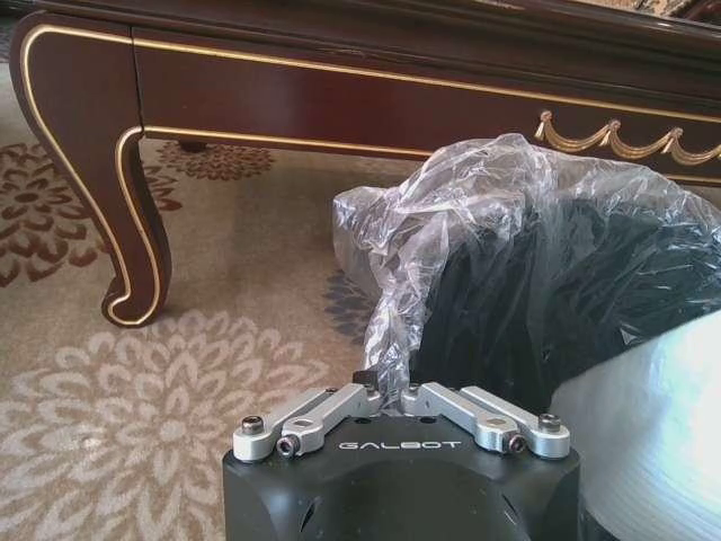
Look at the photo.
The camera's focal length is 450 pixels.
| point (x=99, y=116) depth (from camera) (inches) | 18.6 |
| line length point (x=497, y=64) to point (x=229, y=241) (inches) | 22.5 |
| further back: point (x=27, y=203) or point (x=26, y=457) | point (x=27, y=203) |
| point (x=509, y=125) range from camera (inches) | 22.0 |
